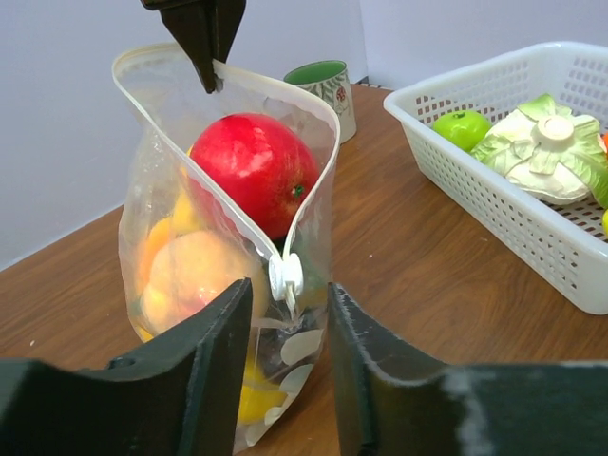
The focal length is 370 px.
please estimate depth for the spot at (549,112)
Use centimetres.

37.3 cm

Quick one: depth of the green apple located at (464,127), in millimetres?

422 mm

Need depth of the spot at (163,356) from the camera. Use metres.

0.078 m

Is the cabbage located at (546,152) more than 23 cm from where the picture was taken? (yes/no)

yes

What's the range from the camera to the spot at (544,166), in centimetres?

35.4 cm

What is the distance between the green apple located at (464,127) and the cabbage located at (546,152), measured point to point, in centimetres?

9.5 cm

